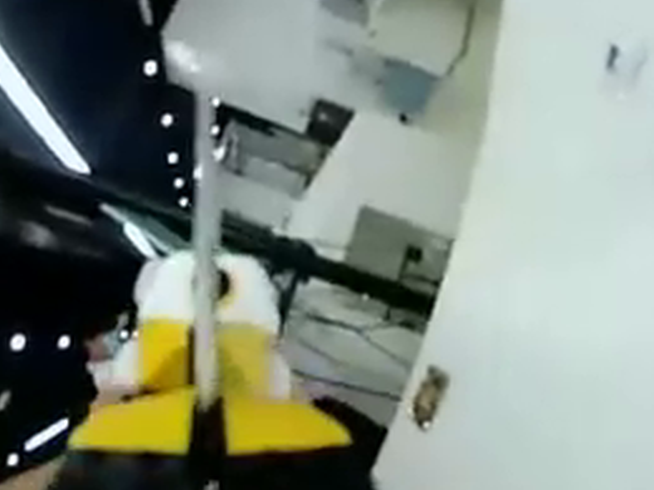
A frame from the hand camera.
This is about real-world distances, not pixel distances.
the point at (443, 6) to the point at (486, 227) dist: 3.48 metres.
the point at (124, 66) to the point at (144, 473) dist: 4.82 metres.
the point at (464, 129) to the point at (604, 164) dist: 2.84 metres.
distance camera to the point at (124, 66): 4.26 metres.
